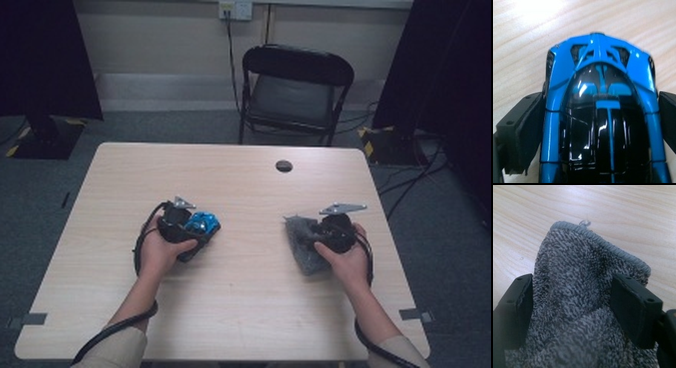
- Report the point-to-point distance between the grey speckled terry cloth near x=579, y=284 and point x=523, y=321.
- Roughly 3cm.
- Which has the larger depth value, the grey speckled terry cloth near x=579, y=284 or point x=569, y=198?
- Point x=569, y=198 is further away.
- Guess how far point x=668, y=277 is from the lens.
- Roughly 15cm.
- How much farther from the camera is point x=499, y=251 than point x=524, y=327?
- It's 9cm farther away.
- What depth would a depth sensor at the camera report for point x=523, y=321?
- It's 7cm away.
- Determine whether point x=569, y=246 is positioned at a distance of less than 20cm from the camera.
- yes
